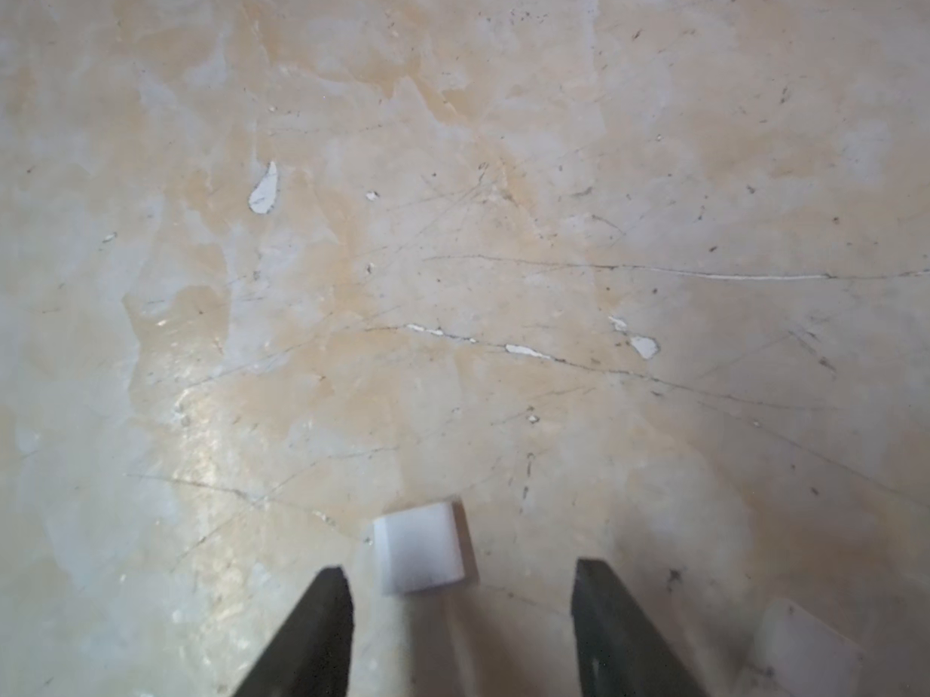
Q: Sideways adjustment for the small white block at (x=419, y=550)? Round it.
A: Left: 1 centimeter.
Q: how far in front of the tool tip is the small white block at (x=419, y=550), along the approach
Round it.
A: 2 centimeters.
